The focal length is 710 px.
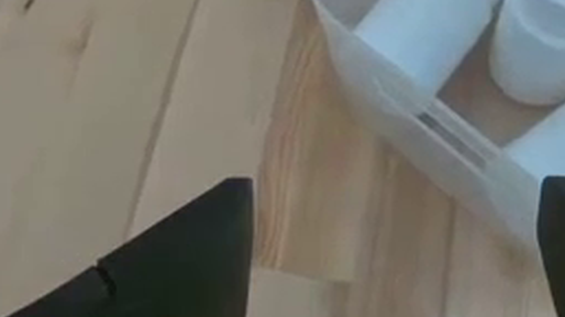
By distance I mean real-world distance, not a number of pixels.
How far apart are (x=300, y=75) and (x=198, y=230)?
0.717 feet

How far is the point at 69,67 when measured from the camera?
31.2 centimetres

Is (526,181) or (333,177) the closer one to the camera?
(526,181)

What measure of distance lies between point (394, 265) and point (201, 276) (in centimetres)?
19.8

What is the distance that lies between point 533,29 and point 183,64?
5.77 inches

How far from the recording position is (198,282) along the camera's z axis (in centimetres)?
7.9

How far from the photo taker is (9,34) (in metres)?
0.32

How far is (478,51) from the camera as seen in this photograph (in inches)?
11.42

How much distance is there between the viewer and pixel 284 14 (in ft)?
1.02

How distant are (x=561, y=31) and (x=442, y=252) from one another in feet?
0.30

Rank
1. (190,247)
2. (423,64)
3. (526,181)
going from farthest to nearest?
(423,64) → (526,181) → (190,247)

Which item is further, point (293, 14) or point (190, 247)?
point (293, 14)

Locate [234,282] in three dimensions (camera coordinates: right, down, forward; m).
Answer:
(-0.006, 0.016, 0.094)

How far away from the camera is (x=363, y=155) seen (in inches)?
11.26

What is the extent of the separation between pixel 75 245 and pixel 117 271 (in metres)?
0.22

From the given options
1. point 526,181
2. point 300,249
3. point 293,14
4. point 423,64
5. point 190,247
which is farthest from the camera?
point 293,14

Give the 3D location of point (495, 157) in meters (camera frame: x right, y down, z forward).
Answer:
(0.065, 0.000, 0.213)

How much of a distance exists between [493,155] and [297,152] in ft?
0.31

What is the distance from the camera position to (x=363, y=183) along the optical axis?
281 mm

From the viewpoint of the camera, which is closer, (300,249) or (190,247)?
(190,247)

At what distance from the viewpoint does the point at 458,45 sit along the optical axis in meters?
0.26

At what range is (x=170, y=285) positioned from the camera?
0.238 feet

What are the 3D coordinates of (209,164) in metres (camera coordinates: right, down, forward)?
(-0.028, 0.002, 0.290)
